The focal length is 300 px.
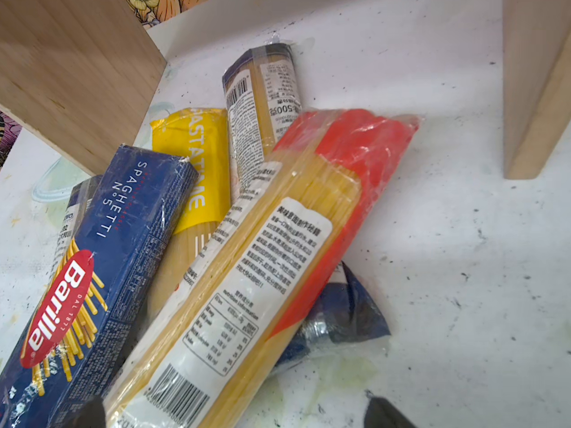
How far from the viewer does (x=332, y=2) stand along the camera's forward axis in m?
0.353

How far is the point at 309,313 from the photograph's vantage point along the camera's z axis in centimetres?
17.6

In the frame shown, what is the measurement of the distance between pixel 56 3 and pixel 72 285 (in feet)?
0.897

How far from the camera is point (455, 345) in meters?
0.177

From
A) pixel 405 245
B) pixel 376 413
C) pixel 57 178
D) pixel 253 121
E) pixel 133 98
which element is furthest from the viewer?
pixel 57 178

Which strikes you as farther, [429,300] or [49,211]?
[49,211]

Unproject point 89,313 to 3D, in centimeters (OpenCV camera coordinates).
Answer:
(-13.8, 6.5, 18.9)

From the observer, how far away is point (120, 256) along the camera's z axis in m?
0.209

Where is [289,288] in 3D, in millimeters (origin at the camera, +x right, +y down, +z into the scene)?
(1, 37, 157)

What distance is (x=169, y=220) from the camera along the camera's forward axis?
0.230 metres

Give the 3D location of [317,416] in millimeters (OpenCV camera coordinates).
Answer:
(19, 115, 179)

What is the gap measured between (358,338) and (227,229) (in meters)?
0.096

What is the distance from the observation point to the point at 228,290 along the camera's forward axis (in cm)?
15.4

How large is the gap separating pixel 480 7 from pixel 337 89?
115 mm

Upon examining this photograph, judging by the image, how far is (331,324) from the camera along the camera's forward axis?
6.83 inches

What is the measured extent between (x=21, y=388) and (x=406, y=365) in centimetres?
24.7

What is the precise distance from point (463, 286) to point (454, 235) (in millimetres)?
30

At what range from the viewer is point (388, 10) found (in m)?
0.318

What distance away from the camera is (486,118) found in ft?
0.769

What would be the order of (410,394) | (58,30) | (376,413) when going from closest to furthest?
(376,413), (410,394), (58,30)

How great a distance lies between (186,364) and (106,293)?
0.097 metres

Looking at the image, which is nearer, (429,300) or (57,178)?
(429,300)

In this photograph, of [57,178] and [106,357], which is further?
[57,178]
